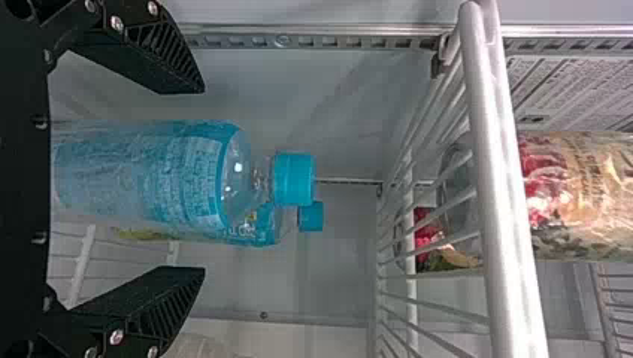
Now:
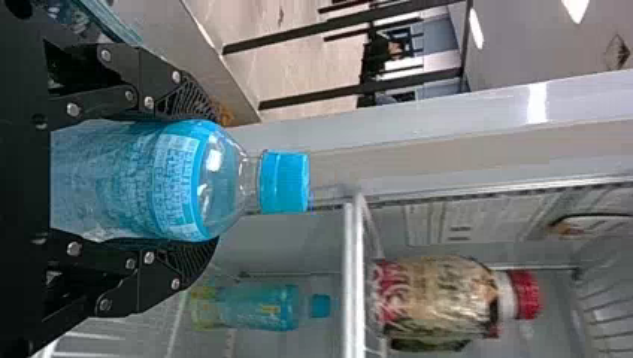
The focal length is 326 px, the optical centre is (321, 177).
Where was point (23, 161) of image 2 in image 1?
on the gripper
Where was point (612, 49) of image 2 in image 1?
out of view
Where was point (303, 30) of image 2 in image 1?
out of view
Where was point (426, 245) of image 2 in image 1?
hidden
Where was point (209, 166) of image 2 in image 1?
moved
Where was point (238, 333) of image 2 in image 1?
[179, 248]
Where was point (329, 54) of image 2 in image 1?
out of view
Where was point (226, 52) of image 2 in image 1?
out of view
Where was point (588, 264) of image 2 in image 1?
hidden
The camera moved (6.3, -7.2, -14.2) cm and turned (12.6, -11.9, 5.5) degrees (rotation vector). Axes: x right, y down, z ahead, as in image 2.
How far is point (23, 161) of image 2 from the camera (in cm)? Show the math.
Match in image 1: it moves with the camera, so can't triangulate
Estimated depth ~ 8.2 cm
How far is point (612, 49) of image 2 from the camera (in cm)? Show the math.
Match in image 1: out of view, so can't triangulate
Estimated depth ~ 212.3 cm
